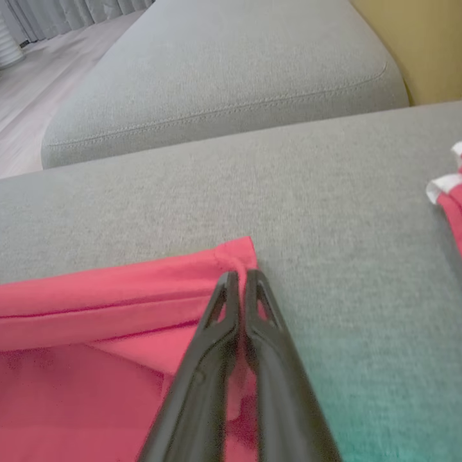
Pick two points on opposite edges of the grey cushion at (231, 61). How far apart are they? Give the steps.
Physical span: about 47.6 cm
Endpoints: (77, 88), (376, 37)
Span in the image = sqrt((376 - 77)^2 + (88 - 37)^2) = 303 px
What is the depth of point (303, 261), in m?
0.161
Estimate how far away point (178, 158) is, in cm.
27.3
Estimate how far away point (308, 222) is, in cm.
17.9
